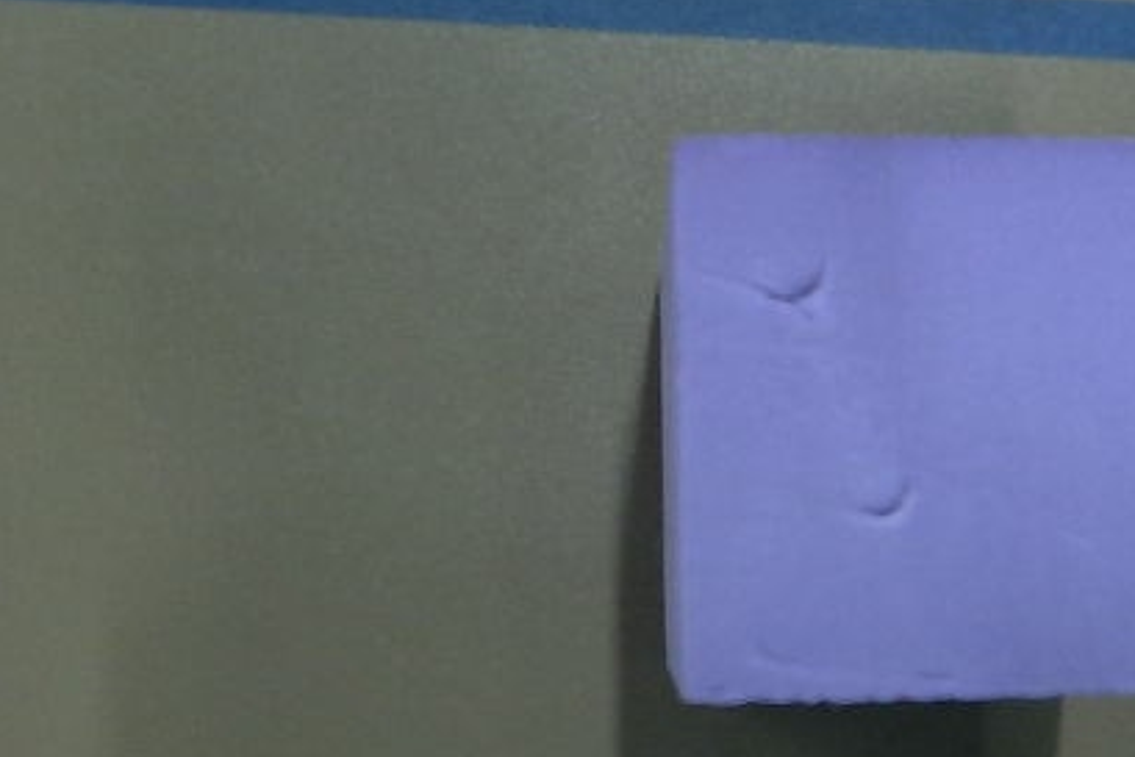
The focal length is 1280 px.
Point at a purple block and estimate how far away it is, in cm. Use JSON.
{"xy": [964, 417], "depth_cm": 13.6}
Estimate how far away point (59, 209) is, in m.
0.192
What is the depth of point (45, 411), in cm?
18.8
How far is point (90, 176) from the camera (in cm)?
19.3
